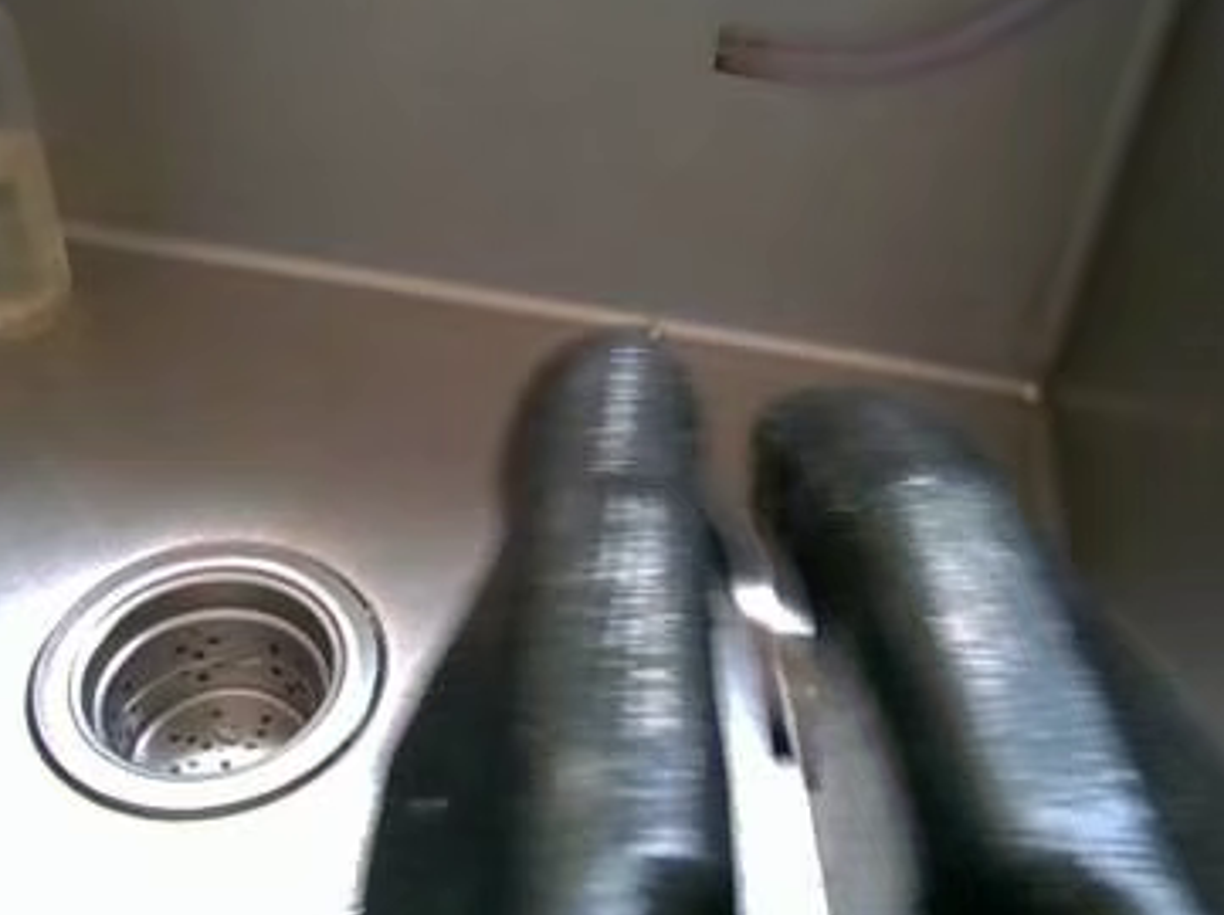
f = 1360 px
- the drain strainer - width (inches): 4
- the drain strainer distance from viewpoint (inches): 17
